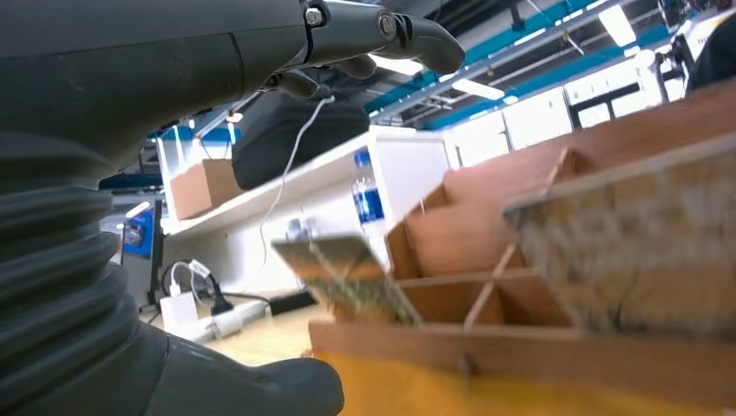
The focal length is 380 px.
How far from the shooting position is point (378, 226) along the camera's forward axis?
1.692 ft

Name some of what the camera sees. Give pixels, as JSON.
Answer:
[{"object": "organizer", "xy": [460, 238]}]
